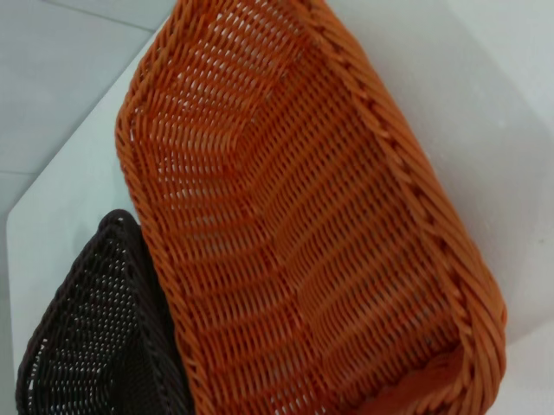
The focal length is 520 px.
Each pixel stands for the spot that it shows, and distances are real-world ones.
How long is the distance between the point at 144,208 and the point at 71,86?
285mm

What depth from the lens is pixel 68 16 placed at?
466 millimetres

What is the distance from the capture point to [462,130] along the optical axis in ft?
0.947

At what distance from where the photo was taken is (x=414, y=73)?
317 mm

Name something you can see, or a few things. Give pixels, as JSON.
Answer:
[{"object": "brown basket", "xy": [86, 337]}, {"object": "orange basket", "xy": [295, 225]}]

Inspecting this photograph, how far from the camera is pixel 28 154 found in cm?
64.8

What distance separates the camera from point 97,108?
0.581 meters

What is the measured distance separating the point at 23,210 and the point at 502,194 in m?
0.667

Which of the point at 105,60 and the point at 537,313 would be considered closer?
the point at 537,313

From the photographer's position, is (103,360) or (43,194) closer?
(103,360)

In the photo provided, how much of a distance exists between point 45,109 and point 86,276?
249mm

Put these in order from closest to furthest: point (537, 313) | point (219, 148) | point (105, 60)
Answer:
point (537, 313)
point (219, 148)
point (105, 60)

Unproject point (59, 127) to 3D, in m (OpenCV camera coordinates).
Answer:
(-0.258, -0.094, 0.610)

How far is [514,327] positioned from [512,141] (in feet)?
0.309

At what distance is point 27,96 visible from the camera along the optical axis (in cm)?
54.2

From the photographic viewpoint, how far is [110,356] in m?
0.500

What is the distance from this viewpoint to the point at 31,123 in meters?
0.589

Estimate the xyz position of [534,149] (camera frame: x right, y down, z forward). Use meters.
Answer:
(0.125, -0.030, 0.262)
